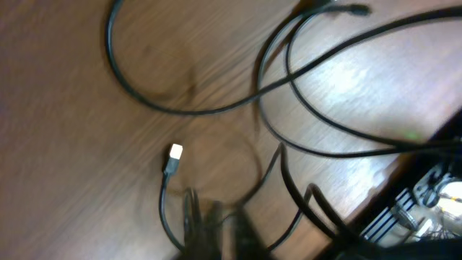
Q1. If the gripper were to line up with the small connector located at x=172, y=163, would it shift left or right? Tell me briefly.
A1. Left for the small connector located at x=172, y=163.

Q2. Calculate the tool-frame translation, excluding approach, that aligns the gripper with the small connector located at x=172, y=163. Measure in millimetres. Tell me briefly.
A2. You'd move 65 millimetres left and 74 millimetres down.

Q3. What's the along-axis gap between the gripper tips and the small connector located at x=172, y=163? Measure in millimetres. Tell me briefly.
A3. 144 millimetres or so.

